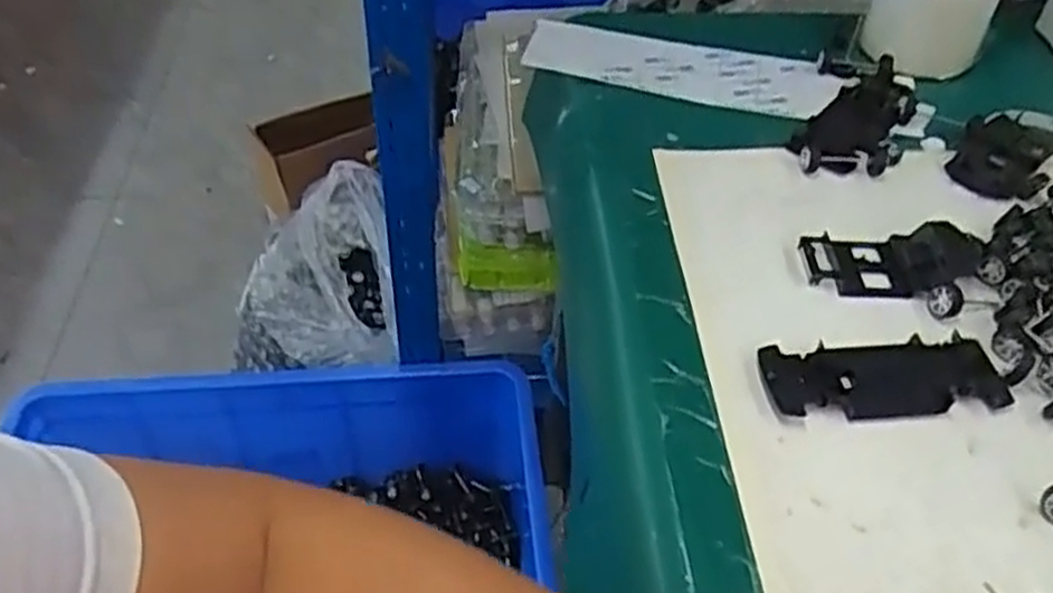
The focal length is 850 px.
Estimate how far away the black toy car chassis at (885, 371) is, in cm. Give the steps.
Opposite edges: (764, 386), (995, 368)
Actual size ≈ 12.0 cm
Apparent size = sqrt((995 - 764)^2 + (386 - 368)^2) = 232 px
Depth = focal length * actual size / apparent size = 850 * 12.0 / 232 = 44.0 cm
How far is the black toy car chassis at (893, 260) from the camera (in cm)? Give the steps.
Opposite edges: (806, 269), (984, 249)
Actual size ≈ 10.5 cm
Apparent size = sqrt((984 - 806)^2 + (269 - 249)^2) = 179 px
Depth = focal length * actual size / apparent size = 850 * 10.5 / 179 = 49.9 cm
